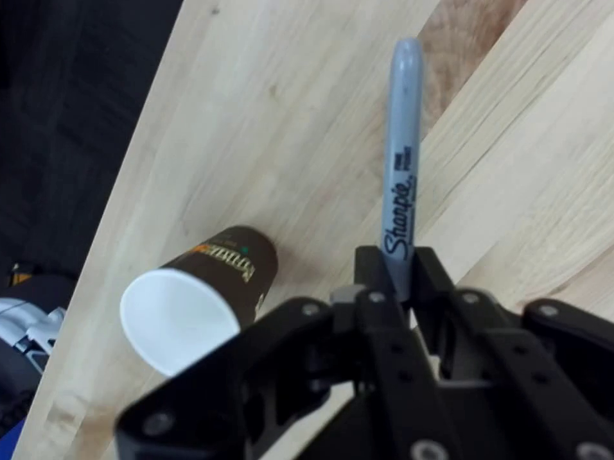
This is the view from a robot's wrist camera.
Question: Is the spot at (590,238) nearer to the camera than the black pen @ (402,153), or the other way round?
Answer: The black pen @ (402,153).

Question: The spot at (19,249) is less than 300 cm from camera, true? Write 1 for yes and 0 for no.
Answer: 1

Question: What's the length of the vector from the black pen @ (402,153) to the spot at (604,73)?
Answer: 19.8 cm.

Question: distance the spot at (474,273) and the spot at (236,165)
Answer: 20.1 cm.

